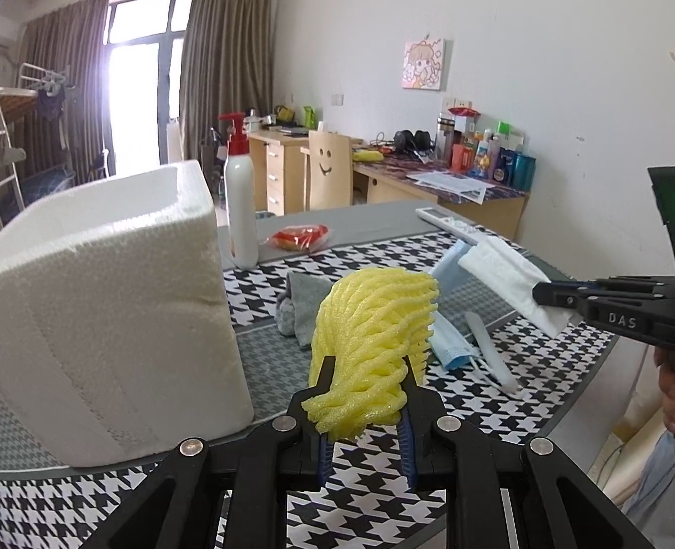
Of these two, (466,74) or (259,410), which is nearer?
(259,410)

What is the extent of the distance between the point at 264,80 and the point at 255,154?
5.039 ft

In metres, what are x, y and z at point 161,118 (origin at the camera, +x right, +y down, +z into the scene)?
(-2.141, -1.860, 2.921)

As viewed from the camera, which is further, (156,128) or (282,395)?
(156,128)

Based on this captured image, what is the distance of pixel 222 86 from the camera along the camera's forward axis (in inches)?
116.84

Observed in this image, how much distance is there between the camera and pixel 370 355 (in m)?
0.093

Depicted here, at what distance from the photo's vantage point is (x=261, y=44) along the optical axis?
289.9cm

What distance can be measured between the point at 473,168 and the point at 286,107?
2.348 meters

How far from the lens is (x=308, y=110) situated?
2.415 meters

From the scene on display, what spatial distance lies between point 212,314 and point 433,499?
178mm

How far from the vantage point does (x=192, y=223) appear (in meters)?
0.121

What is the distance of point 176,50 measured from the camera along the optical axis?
256.6cm

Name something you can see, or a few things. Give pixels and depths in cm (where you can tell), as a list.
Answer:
- white foam box (97, 317)
- yellow foam fruit net (378, 332)
- blue face mask (450, 342): 27.3 cm

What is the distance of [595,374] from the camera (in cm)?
24.0

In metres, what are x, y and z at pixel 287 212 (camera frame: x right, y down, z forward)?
(-0.328, -0.404, 1.975)

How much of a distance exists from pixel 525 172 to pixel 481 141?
0.235 meters

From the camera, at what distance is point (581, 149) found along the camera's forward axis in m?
0.805

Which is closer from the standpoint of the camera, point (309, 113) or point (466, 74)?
point (466, 74)
